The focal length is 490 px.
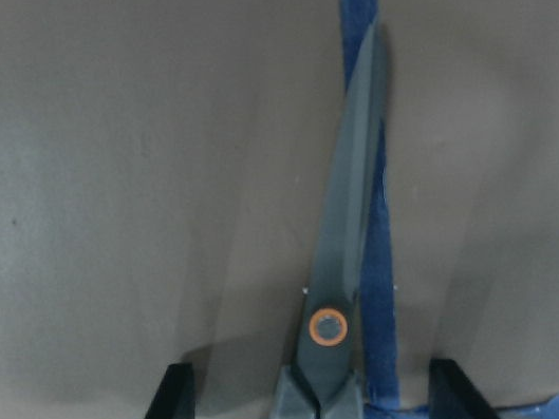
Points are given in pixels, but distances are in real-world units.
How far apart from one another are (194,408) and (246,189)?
6.9 cm

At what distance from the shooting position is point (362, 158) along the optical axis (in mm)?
132

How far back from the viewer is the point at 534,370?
0.484 feet

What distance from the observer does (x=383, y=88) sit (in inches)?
5.15

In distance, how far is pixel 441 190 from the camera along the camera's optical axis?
5.42 inches

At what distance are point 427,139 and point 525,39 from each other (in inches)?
1.44

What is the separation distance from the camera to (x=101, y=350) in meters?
0.145

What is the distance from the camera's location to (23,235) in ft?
0.455

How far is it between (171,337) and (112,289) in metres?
0.022

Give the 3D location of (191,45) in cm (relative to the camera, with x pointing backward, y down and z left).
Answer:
(-13.0, -4.4, 2.3)

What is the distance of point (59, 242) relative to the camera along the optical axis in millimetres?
139

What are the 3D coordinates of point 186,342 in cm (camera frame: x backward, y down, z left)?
(-14.5, 3.9, 2.8)

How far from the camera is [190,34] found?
0.425 ft

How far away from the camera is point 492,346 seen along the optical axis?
14.6cm

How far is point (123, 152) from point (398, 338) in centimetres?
9.6

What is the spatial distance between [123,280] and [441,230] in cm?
9.2

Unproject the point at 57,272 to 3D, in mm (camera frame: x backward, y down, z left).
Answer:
(-141, 18, 64)

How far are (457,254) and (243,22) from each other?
8.8 centimetres
